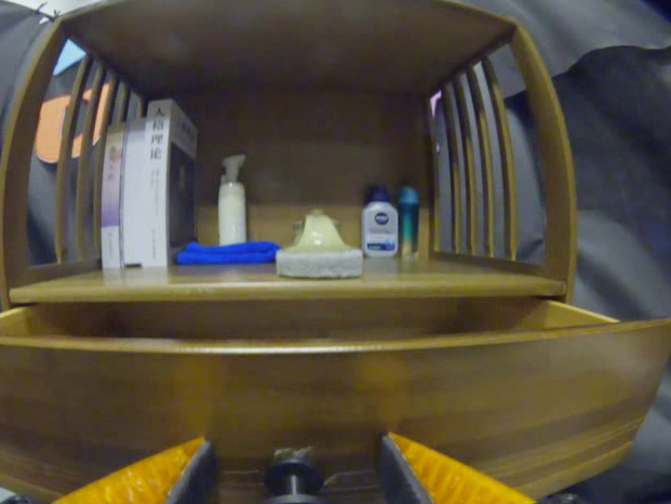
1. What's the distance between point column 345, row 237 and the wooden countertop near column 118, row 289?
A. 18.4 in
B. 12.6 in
A
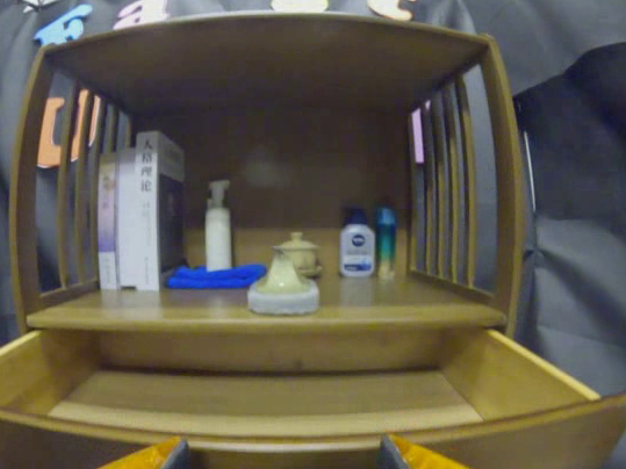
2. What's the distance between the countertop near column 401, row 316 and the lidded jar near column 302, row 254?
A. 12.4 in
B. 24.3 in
A
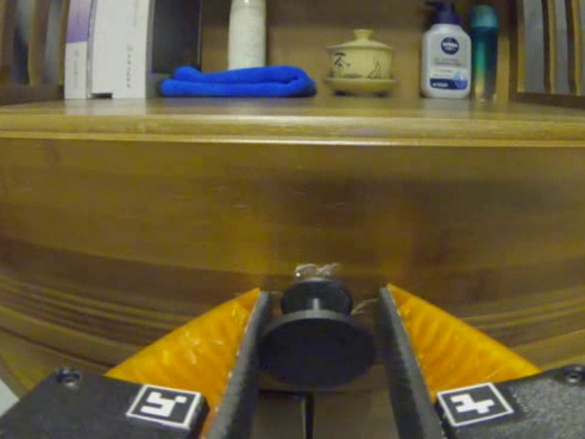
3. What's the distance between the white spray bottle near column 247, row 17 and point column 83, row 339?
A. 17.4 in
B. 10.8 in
A
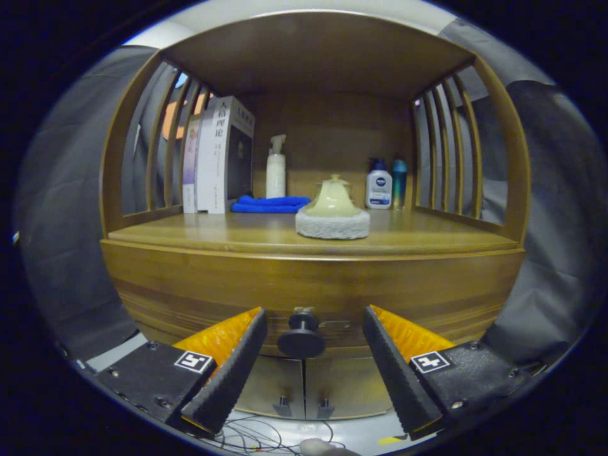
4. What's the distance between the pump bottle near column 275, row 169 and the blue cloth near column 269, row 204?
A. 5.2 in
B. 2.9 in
A
